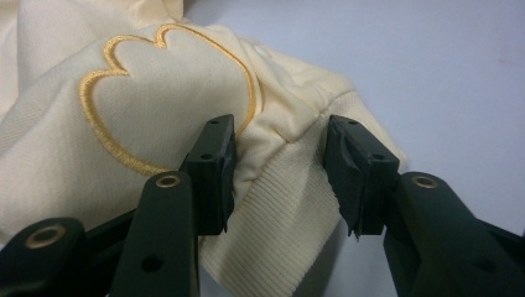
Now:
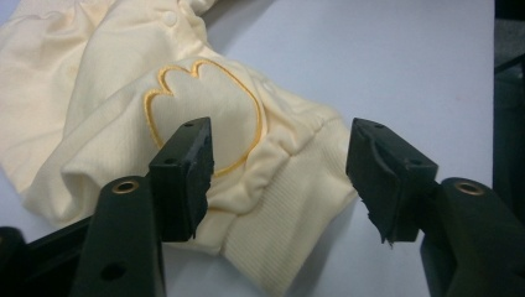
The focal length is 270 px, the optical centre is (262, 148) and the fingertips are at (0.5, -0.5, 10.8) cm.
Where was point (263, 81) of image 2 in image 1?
[254, 43]
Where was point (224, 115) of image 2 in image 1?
[206, 94]
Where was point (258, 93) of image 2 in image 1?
[249, 60]
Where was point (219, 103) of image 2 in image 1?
[199, 78]
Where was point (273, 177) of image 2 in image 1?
[263, 168]
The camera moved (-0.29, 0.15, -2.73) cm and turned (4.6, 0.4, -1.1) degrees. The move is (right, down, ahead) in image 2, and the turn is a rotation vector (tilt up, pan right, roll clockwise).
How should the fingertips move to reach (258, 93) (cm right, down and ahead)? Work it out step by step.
In image 1: (249, 60)
Lens distortion: small
Without the rotation = (249, 60) rotated by (-4.6, -0.4, 1.1) degrees = (249, 83)
Shift in y = 83 − 93 = -10 px
Pixels from centre = 83 − 148 = -65 px
Depth = (focal length × move down − pixels from centre × move ahead) ÷ shift = (270 × 0.15 − (-65) × (-2.73)) ÷ (-10) = (40.5 − 177.45) ÷ (-10) = -136.95 ÷ (-10) = 13.7 cm
Right of the camera = (x − centre x) × depth ÷ focal length = (258 − 262) × 13.7 ÷ 270 = -0.2 cm
Down from the camera = (y − centre y) × depth ÷ focal length = (93 − 148) × 13.7 ÷ 270 = -2.8 cm
From the fingertips = (right, down, depth) − fingertips = (-0.2, -2.8, 13.7) − (0.5, -0.5, 10.8) = (-0.7, -2.3, 2.9) cm
Would the fingertips close on that exact spot? no
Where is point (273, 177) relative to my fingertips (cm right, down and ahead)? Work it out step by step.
In image 1: (263, 168)
Lens distortion: small
Without the rotation = (263, 168) rotated by (-4.6, -0.4, 1.1) degrees = (261, 190)
Shift in y = 190 − 177 = 13 px
Pixels from centre = 190 − 148 = 42 px
Depth = (focal length × move down − pixels from centre × move ahead) ÷ shift = (270 × 0.15 − 42 × (-2.73)) ÷ 13 = (40.5 − (-114.66)) ÷ 13 = 155.16 ÷ 13 = 11.9 cm
Right of the camera = (x − centre x) × depth ÷ focal length = (273 − 262) × 11.9 ÷ 270 = 0.5 cm
Down from the camera = (y − centre y) × depth ÷ focal length = (177 − 148) × 11.9 ÷ 270 = 1.3 cm
From the fingertips = (right, down, depth) − fingertips = (0.5, 1.3, 11.9) − (0.5, -0.5, 10.8) = (0.0, 1.8, 1.1) cm
Would the fingertips close on that exact spot? no
